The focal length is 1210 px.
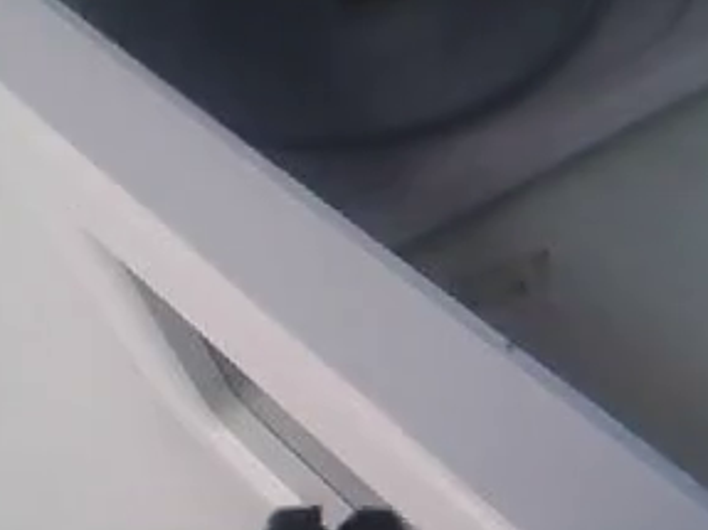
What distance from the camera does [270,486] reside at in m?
0.495

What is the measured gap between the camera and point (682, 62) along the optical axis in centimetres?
53.8

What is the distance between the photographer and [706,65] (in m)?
0.547

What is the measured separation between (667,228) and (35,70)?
1.094ft

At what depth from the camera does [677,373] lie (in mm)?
507

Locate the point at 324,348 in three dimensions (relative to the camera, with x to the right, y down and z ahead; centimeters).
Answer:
(-0.6, 1.6, 23.5)

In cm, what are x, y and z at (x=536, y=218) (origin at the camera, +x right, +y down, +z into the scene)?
(8.5, -2.2, 56.6)

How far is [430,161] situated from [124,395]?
17.5cm

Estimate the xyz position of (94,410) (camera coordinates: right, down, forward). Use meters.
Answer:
(-0.117, 0.066, 0.543)

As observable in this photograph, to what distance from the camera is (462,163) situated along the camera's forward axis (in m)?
0.503

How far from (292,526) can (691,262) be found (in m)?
0.457

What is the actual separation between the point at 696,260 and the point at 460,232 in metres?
0.106

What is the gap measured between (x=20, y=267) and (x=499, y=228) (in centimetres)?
23.7

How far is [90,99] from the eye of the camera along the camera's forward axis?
11.54 inches

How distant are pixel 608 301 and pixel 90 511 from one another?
0.241m

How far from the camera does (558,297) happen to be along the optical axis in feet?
1.768

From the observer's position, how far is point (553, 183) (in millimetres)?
577

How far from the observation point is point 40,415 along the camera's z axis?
1.794 feet
